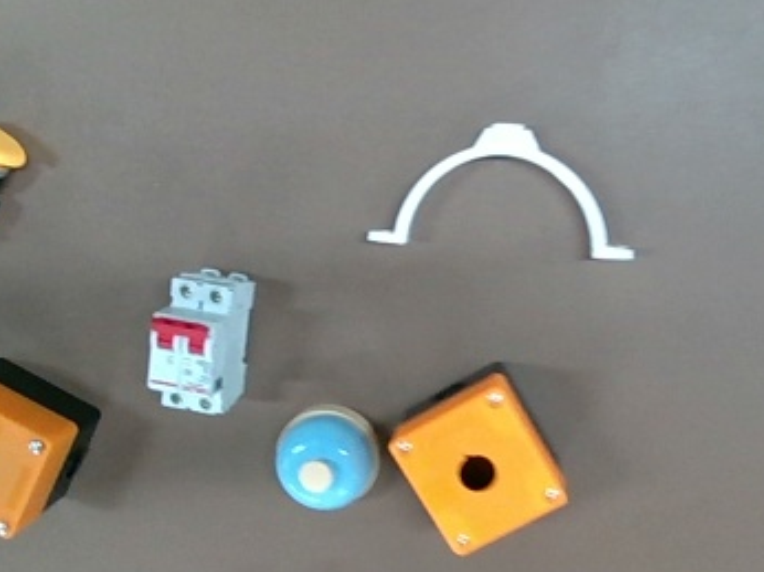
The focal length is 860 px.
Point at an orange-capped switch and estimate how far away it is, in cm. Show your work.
Position in the image: (473, 453)
Edge pixels: (438, 396), (513, 529)
Span in the image = sqrt((513 - 438)^2 + (529 - 396)^2) = 153 px
Actual span: about 8.6 cm
Distance from the camera = focal length * actual span / span in the image = 860 * 8.6 / 153 = 48.3 cm
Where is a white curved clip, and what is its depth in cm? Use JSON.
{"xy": [502, 140], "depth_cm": 48.6}
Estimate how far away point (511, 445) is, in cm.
47.3
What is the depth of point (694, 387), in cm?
52.5
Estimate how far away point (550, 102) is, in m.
0.49
